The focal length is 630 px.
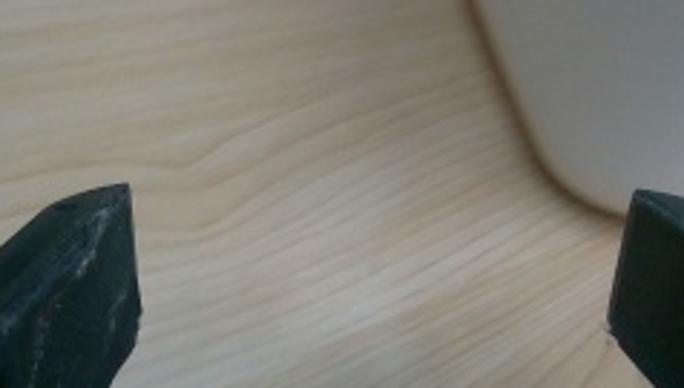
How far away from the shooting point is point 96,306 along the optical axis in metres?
0.084

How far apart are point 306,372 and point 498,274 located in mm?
63

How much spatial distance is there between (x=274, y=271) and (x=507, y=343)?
0.064 m

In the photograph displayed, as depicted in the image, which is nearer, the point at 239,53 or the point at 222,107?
the point at 222,107

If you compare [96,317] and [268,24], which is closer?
[96,317]

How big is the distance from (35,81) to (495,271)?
0.161 meters

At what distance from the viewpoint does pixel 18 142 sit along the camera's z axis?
18.8 centimetres

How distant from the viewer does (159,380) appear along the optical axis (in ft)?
0.470

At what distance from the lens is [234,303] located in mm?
160

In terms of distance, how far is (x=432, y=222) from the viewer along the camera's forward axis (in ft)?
0.619

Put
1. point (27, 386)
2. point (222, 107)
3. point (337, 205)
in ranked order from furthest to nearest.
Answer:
1. point (222, 107)
2. point (337, 205)
3. point (27, 386)

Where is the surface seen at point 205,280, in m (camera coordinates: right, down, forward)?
(-0.036, 0.023, 0.164)

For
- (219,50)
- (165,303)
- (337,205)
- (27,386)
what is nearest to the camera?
(27,386)

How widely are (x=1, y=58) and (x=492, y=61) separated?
0.182 meters

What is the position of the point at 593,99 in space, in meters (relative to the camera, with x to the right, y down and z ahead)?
(0.081, -0.030, 0.204)

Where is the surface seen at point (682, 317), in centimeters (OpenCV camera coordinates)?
(4.7, 1.7, 8.7)

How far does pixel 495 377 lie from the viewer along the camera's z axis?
15.6 cm

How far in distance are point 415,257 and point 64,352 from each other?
11.7 centimetres

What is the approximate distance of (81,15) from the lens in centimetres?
23.6

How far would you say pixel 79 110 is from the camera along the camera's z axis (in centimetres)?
20.0

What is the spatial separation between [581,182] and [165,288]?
13.2 centimetres

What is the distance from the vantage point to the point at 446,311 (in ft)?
0.550

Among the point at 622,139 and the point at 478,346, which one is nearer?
the point at 478,346
